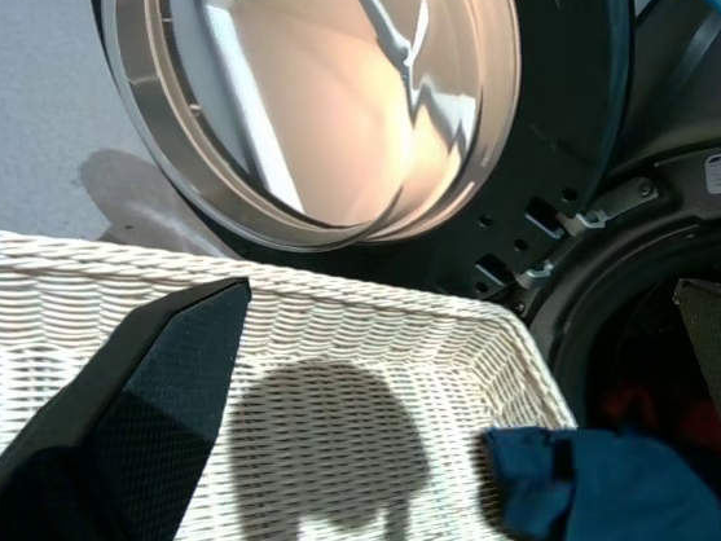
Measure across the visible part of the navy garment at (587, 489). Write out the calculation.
Real size ~ 13.9 cm
Edge pixels: (499, 489), (708, 489)
Apparent size = 708 - 499 = 209 px
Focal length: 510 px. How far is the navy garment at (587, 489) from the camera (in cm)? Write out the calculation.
Distance = focal length * real size / apparent size = 510 * 13.9 / 209 = 33.9 cm
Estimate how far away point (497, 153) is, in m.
0.331
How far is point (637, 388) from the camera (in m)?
0.410
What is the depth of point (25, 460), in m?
0.057
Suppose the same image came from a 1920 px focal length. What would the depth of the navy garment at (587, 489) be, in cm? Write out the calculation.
Distance = focal length * real size / apparent size = 1920 * 13.9 / 209 = 127.7 cm
